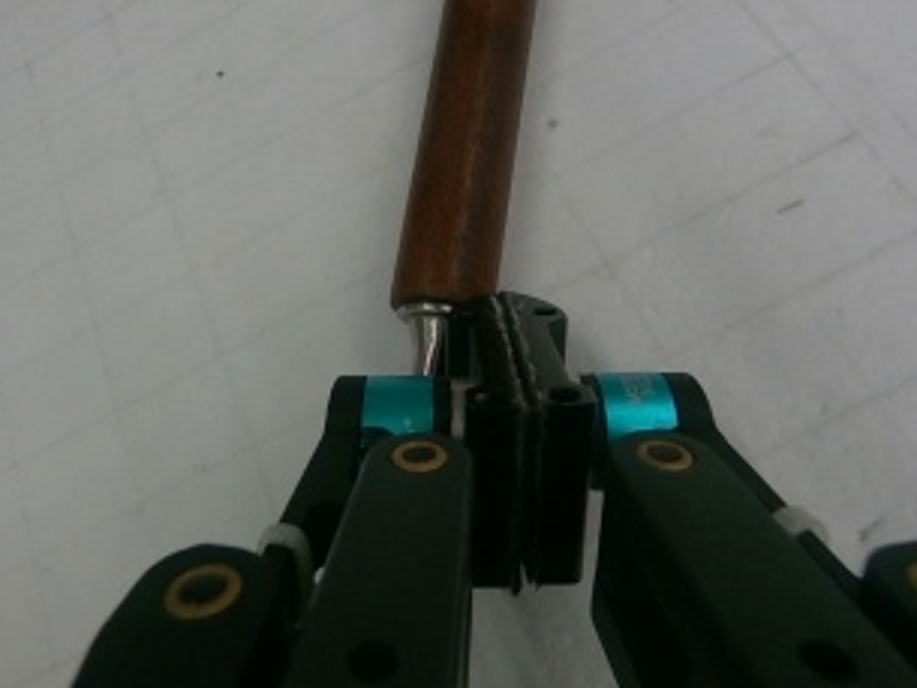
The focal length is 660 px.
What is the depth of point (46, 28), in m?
0.17
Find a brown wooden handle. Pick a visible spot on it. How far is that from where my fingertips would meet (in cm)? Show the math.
Where the fingertips would meet: at (483, 364), depth ≈ 11.2 cm
Brown wooden handle: at (461, 181), depth ≈ 9.5 cm
Ahead = object depth − fingertip depth = 9.5 − 11.2 = -1.7 cm
Right of the fingertips ≈ -0.5 cm
Down from the fingertips ≈ -2.8 cm
Total distance = √(ahead² + right² + down²) = √((-1.7)² + (-0.5)² + (-2.8)²) = 3.3 cm
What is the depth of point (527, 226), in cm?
11.9
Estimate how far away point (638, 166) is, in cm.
11.8
